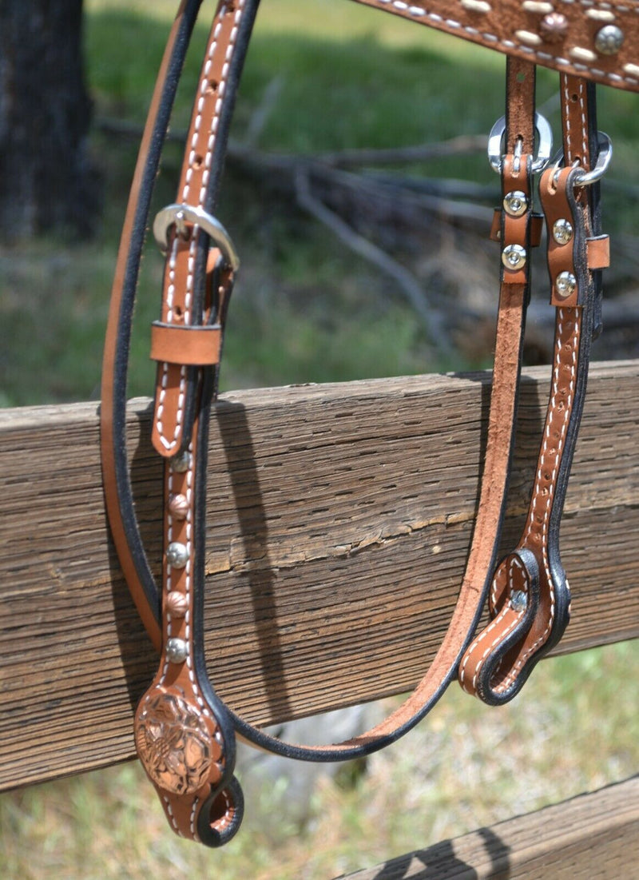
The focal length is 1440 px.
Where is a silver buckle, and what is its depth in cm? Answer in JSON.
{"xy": [196, 220], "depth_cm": 59.2}
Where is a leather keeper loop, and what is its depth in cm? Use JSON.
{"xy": [185, 344], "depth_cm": 60.1}
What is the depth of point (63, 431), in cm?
62.7
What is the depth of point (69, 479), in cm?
63.1
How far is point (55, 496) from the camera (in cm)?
62.9
